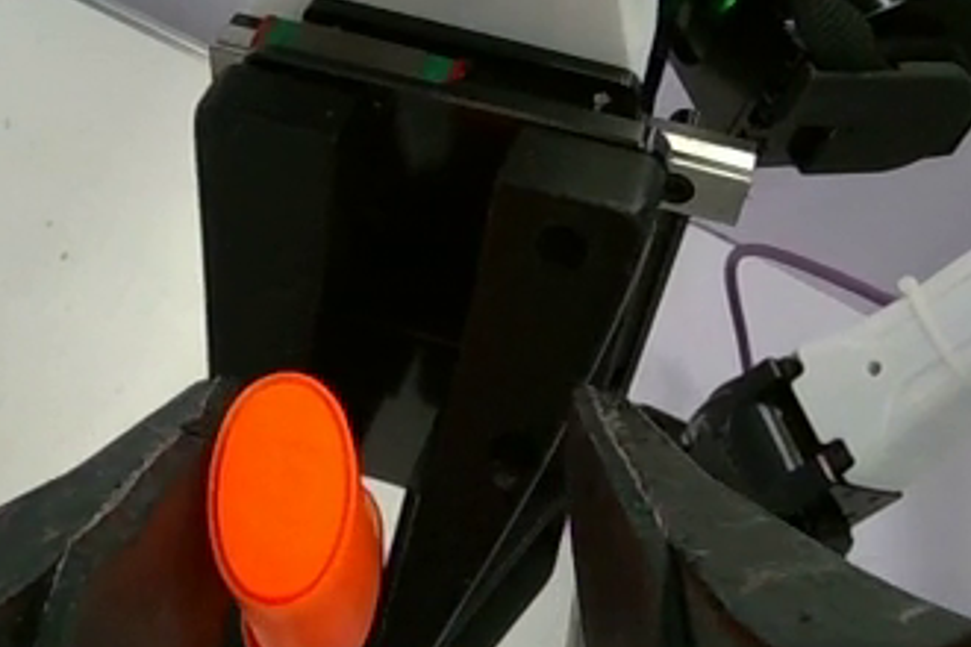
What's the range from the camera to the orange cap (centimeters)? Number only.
11.8
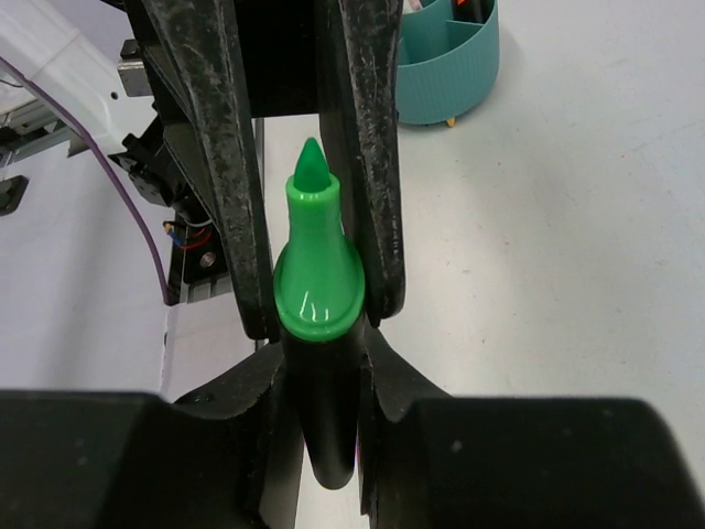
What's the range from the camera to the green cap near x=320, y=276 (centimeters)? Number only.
7.3
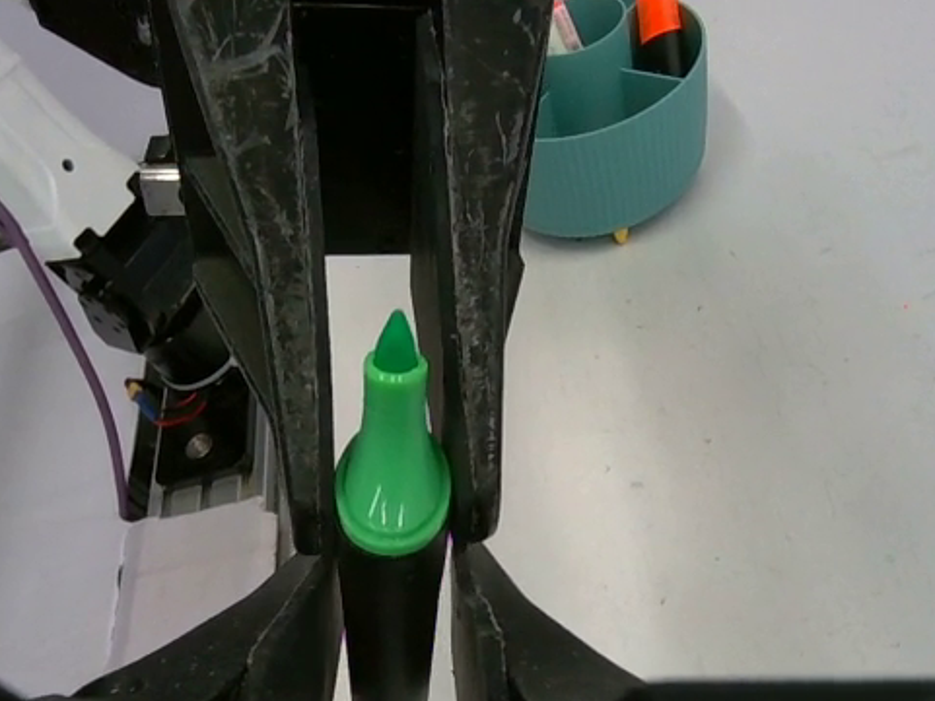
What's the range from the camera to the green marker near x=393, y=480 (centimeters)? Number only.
10.0
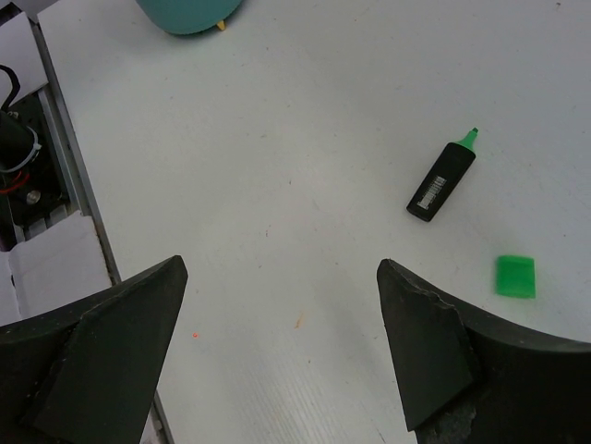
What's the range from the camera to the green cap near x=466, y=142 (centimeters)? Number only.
32.6
